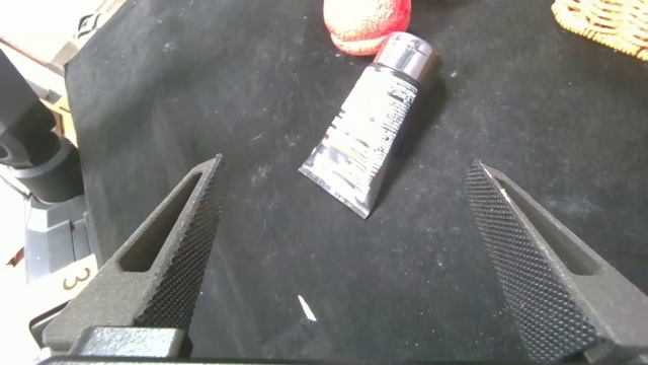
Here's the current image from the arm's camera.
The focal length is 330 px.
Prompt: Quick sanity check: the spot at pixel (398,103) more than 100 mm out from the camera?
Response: Yep

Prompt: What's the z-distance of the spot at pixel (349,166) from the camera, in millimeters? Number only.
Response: 252

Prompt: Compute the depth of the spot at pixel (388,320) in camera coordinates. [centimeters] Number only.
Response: 21.2

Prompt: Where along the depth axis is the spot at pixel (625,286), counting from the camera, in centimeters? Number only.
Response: 7.5

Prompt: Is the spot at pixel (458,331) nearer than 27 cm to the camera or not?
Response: Yep

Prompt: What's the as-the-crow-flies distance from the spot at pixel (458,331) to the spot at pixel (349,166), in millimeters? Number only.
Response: 130

